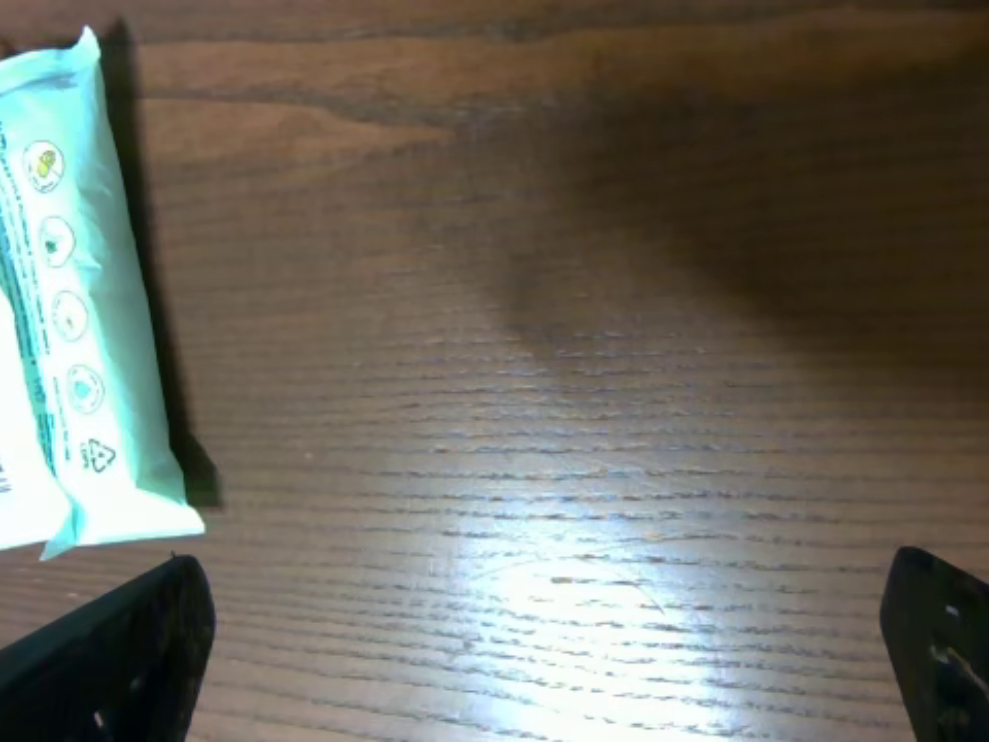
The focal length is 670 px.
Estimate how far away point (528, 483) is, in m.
0.165
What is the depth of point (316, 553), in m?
0.182
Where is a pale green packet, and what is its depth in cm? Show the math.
Location: (44, 184)
Edges: (0, 63), (104, 542)
Apparent span = √((104 − 0)² + (542 − 63)²) = 490 px
Real span ≈ 13.2 cm
Distance from the camera = focal length × real span ÷ apparent span = 670 × 13.2 ÷ 490 = 18.0 cm
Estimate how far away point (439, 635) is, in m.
0.176
